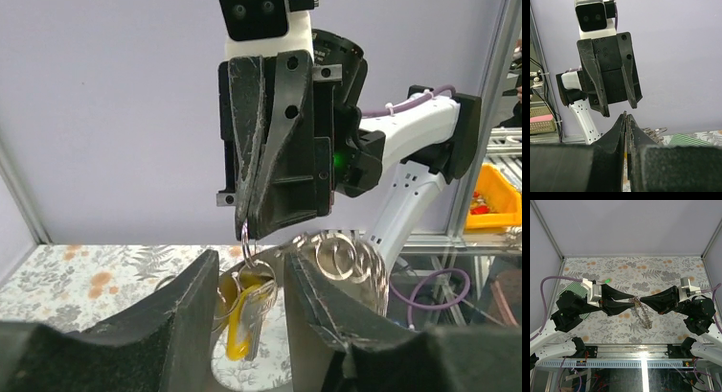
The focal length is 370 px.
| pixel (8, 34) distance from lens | 29 inches |
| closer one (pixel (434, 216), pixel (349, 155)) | pixel (349, 155) |
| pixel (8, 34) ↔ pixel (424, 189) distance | 32 inches |
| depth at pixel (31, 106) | 31 inches |
